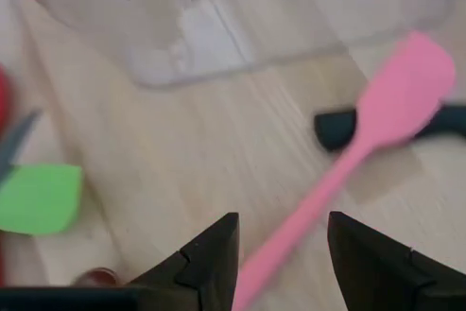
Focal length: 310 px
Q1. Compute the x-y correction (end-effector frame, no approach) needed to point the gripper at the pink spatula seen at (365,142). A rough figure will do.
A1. 2 inches right; 0 inches up

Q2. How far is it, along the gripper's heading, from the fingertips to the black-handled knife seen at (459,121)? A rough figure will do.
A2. 3 inches

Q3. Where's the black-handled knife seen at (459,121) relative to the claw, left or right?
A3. Right

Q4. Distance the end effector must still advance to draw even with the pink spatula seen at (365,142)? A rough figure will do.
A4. 3 inches

